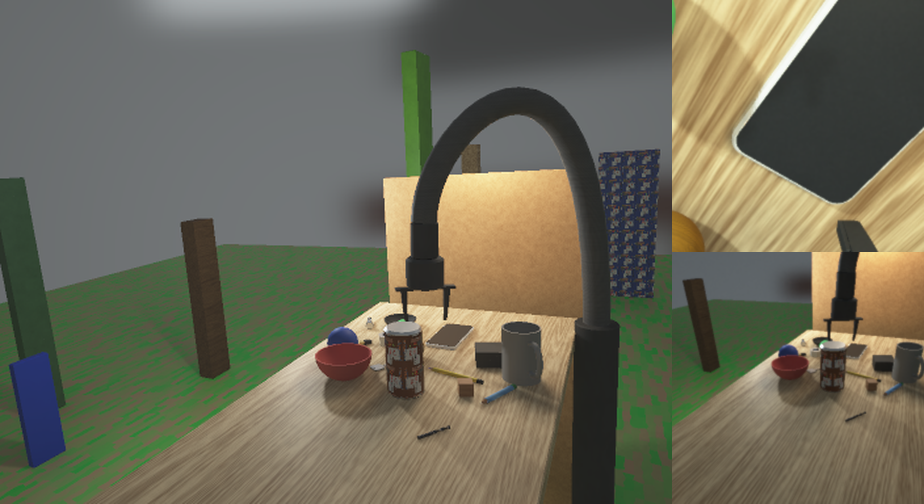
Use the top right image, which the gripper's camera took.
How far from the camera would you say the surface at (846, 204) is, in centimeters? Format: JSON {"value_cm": 20.9}
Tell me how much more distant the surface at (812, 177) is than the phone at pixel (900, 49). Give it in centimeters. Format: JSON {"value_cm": 2.6}
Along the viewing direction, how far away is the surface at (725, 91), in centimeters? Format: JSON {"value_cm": 17.3}
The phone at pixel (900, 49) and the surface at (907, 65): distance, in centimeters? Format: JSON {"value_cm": 0.8}
